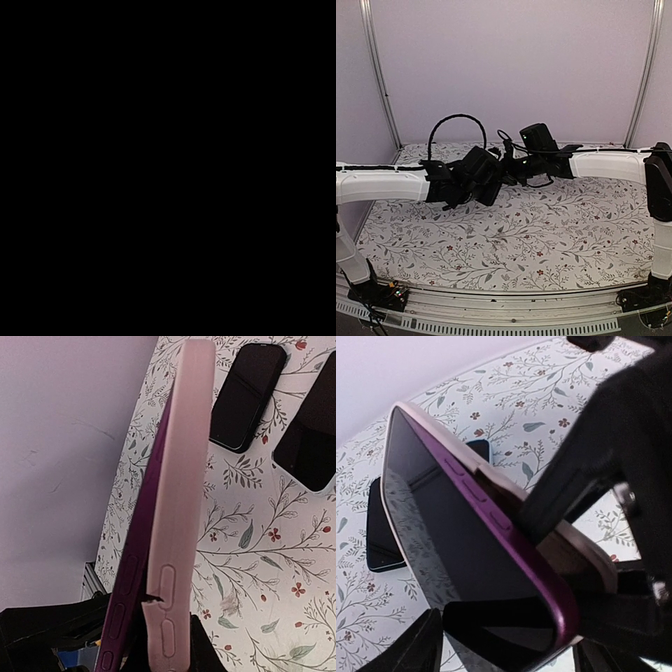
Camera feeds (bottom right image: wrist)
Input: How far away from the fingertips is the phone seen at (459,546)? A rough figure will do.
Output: about 4 cm
